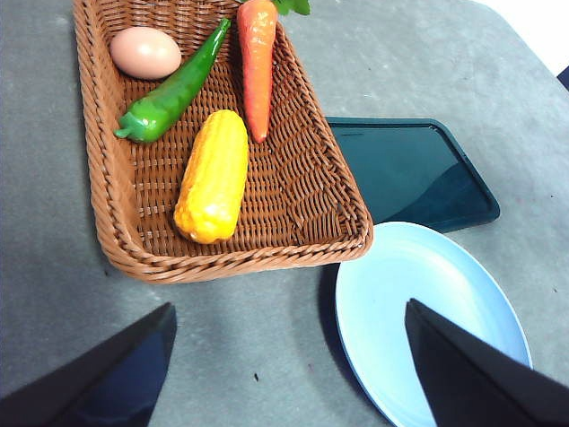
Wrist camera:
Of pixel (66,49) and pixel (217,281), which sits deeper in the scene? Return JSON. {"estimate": "pixel (66,49)"}
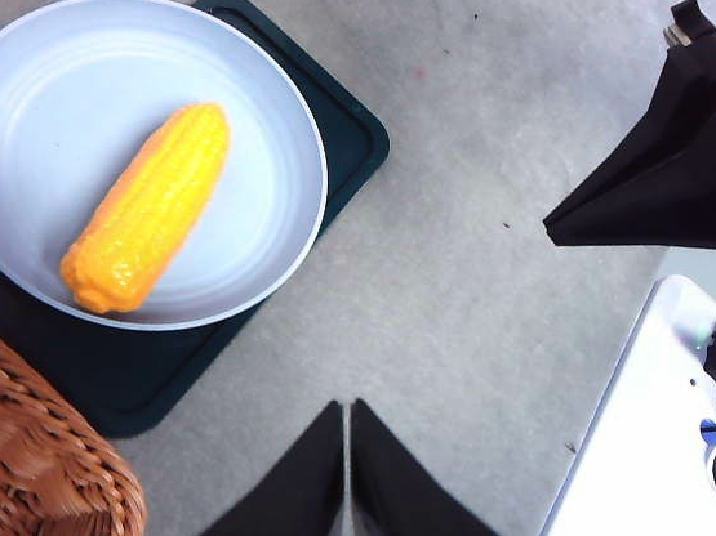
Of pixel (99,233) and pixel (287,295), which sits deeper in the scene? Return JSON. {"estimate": "pixel (287,295)"}
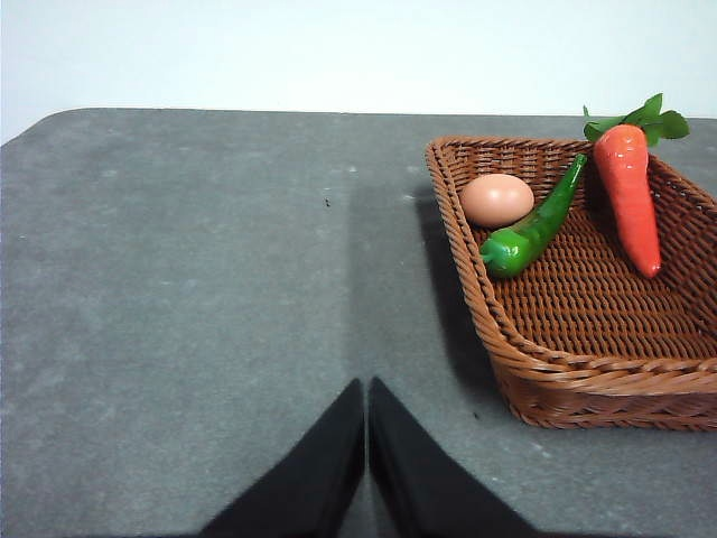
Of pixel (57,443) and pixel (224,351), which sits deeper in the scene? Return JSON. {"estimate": "pixel (224,351)"}
